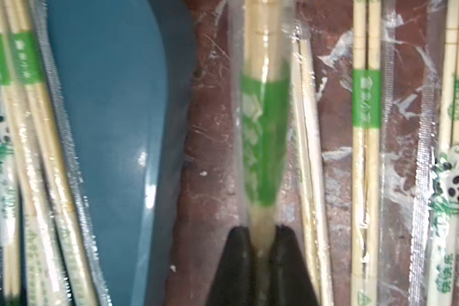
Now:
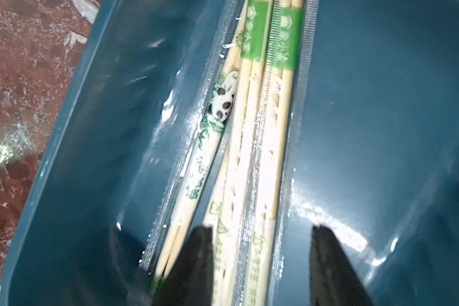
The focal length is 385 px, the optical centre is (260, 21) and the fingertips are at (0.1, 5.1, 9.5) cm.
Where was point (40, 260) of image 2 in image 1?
out of view
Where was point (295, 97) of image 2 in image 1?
[54, 103]
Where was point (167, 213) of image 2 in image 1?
out of view
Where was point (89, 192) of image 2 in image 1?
out of view
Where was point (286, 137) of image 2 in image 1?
[59, 139]
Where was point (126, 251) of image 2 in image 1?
out of view
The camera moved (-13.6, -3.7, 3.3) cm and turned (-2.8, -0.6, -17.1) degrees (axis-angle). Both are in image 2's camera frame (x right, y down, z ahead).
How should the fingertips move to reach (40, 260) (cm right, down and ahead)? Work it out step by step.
Same point in image 1: out of view, so can't triangulate
Estimated depth ~ 17.2 cm
Right of the camera ~ -9.9 cm
Down from the camera ~ 10.0 cm
From the fingertips = (right, down, depth) - fingertips = (-9.9, 10.0, 17.2) - (0.1, 5.1, 9.5) = (-10.0, 4.9, 7.7) cm
If I closed now, would that point be between the fingertips? no
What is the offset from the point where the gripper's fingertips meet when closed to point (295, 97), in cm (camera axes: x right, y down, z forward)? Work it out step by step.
Same point in image 1: (54, 103)
Lens distortion: small
Corrected for the turn = (54, 103) rotated by (2.8, 0.6, 17.1) degrees = (48, 21)
Parallax in x = 48 - 295 = -247 px
Pixels from centre = 48 - 260 = -212 px
Depth = (focal length * move right - pixels from centre * move ahead) / parallax = (385 * (-13.6) - (-212) * 3.3) / (-247) = (-5236 - (-699.6)) / (-247) = -4536.4 / (-247) = 18.4 cm
Right of the camera ~ 1.7 cm
Down from the camera ~ 3.4 cm
From the fingertips = (right, down, depth) - fingertips = (1.7, 3.4, 18.4) - (0.1, 5.1, 9.5) = (1.6, -1.7, 8.9) cm
If I closed now, would that point be between the fingertips? no
